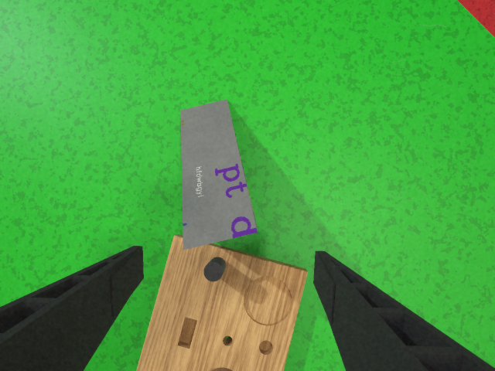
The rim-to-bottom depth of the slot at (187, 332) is 8 mm.
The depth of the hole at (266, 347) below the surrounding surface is 7 mm.
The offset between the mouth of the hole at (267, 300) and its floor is 4 mm.
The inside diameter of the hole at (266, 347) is 11 mm.
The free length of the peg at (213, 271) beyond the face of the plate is 25 mm.
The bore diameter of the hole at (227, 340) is 8 mm.
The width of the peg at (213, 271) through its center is 14 mm.
